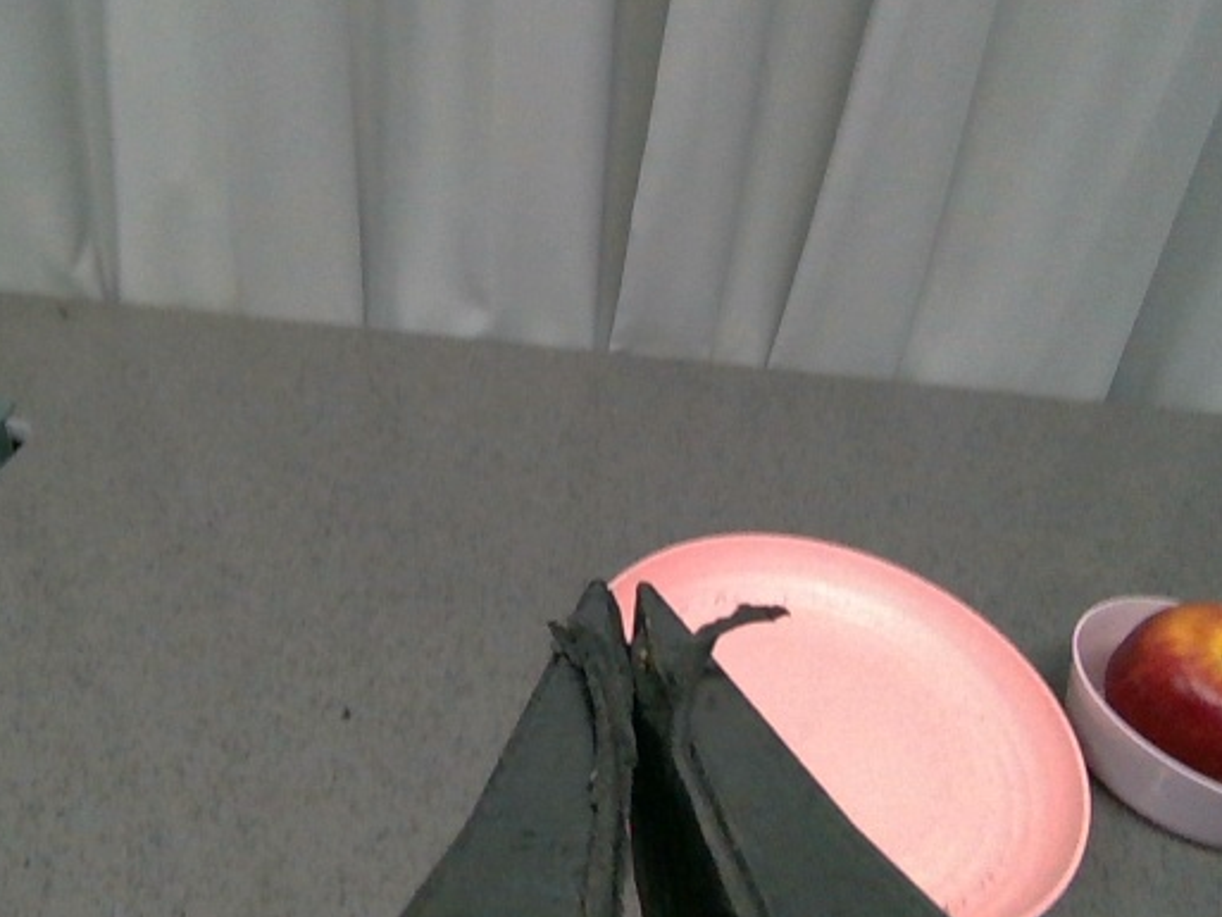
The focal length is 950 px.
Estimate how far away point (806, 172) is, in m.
0.671
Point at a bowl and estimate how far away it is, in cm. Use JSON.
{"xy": [1196, 808], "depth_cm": 39.6}
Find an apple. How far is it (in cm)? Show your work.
Location: (1196, 677)
Edge pixels: (1194, 603), (1194, 768)
Apparent span = 768 - 603 = 165 px
True span ≈ 7.2 cm
Distance from the camera = focal length × true span / apparent span = 950 × 7.2 / 165 = 41.5 cm
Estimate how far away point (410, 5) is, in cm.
64.6
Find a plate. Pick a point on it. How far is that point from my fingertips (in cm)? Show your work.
Where the fingertips would meet: at (616, 592), depth ≈ 10.2 cm
Plate: at (899, 696), depth ≈ 46.0 cm
Forward = object depth - fingertip depth = 46.0 - 10.2 = 35.8 cm
Right of the fingertips ≈ 17.4 cm
Down from the fingertips ≈ 11.6 cm
Distance = √(forward² + right² + down²) = √(35.8² + 17.4² + 11.6²) = 41.5 cm
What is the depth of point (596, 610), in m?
0.091
